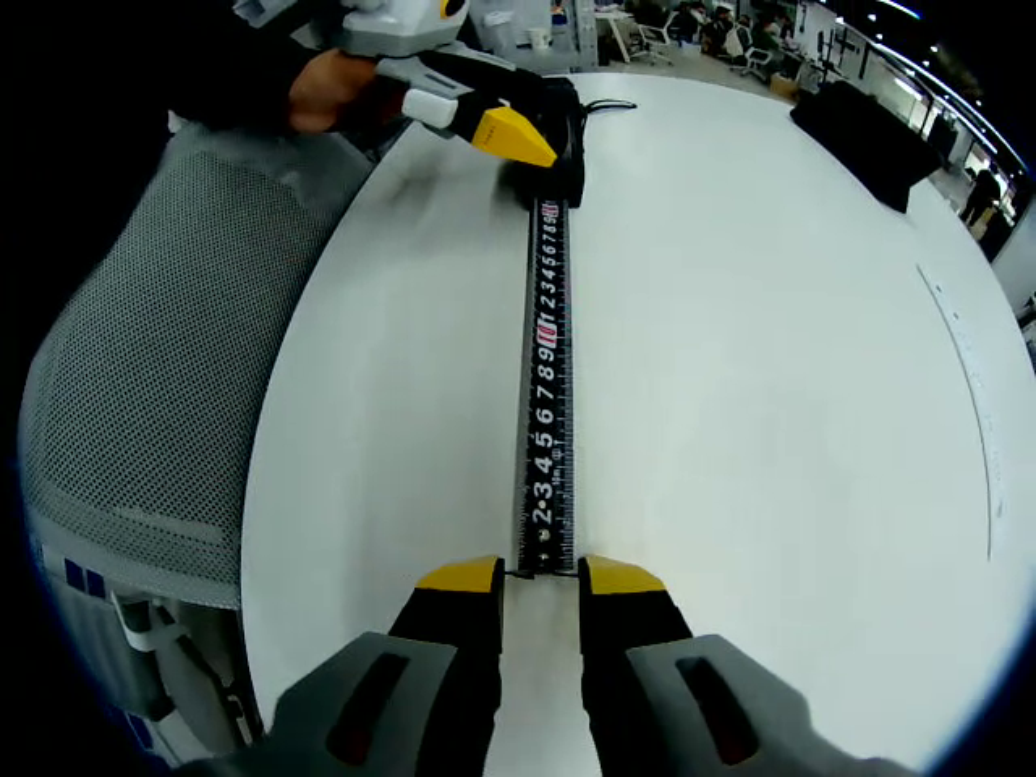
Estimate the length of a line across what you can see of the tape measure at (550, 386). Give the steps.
Physical size: about 2.1 cm
Edge pixels: (523, 386), (572, 386)
Size in pixels = 572 - 523 = 49 px
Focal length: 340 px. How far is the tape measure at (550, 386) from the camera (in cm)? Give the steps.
Depth = focal length * physical size / size in pixels = 340 * 2.1 / 49 = 14.6 cm
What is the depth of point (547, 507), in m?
0.129
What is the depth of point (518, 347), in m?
0.170
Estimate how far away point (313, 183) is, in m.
0.240
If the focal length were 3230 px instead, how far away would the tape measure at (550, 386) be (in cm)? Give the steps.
Depth = focal length * physical size / size in pixels = 3230 * 2.1 / 49 = 138.4 cm
